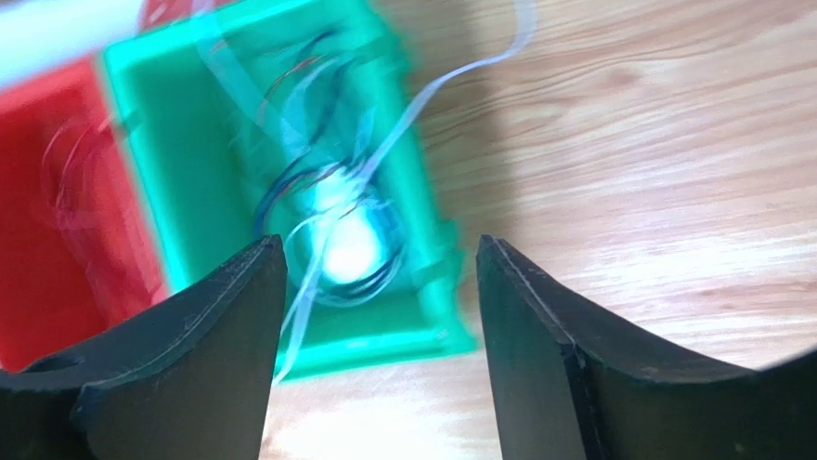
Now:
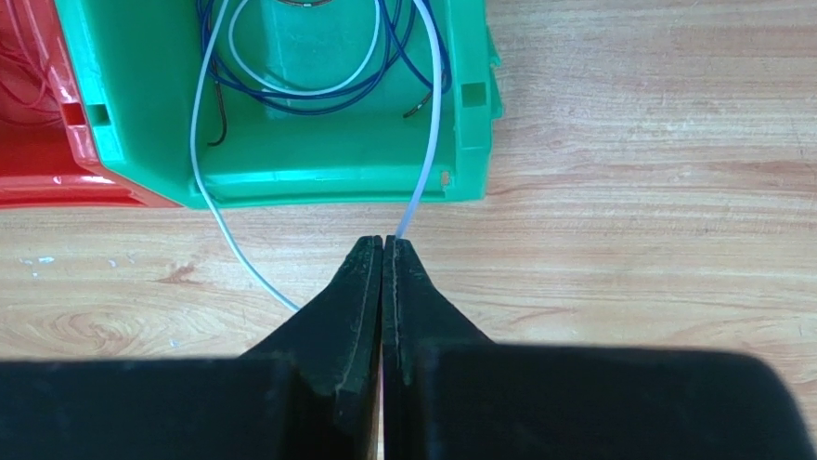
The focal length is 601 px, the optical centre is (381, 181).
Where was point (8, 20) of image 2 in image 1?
[127, 261]
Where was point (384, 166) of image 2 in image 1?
[399, 332]
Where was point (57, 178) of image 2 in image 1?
hidden
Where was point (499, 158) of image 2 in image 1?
hidden
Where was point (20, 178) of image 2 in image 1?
hidden
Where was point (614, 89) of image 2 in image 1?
[572, 248]
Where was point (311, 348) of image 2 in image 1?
on the gripper
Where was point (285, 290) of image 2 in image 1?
[346, 453]
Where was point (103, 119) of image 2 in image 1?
hidden
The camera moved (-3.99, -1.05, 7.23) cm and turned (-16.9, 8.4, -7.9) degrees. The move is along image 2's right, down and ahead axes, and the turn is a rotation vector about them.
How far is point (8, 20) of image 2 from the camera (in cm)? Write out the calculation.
Same point in image 1: (127, 261)
Lens distortion: small
With the camera's turn undone = (127, 261) rotated by (16.9, -8.4, 7.9) degrees = (14, 36)
Disparity in y = 36 - 20 = 16 px
Pixels from centre = 36 - 181 = -145 px
Depth = (focal length * move down - pixels from centre * move ahead) / disparity = (601 * (-1.05) - (-145) * 7.23) / 16 = (-631.05 - (-1048.35)) / 16 = 417.3 / 16 = 26.1 cm
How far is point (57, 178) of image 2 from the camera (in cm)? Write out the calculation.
Same point in image 1: hidden, so can't triangulate
Estimated depth ~ 23.6 cm
